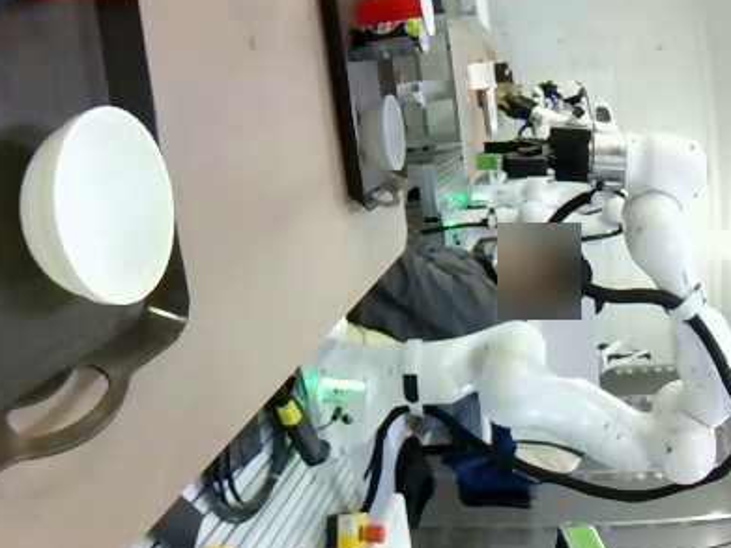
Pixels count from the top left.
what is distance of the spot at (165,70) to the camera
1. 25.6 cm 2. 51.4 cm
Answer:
2.
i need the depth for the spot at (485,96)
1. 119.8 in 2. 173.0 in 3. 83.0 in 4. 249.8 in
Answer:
1.
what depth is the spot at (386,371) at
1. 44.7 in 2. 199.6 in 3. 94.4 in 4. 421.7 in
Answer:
1.
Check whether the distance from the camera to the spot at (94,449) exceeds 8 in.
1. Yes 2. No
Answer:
1.
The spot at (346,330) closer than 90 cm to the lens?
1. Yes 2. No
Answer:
2.
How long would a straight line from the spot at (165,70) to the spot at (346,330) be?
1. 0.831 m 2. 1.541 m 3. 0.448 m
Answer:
1.
